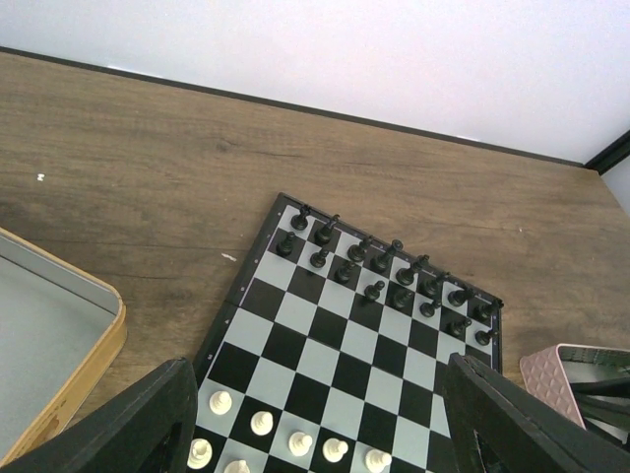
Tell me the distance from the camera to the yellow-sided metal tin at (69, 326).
About 28.6 cm
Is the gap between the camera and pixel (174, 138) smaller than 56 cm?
Yes
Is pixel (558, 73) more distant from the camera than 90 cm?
No
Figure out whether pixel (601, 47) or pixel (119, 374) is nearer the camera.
Pixel (119, 374)
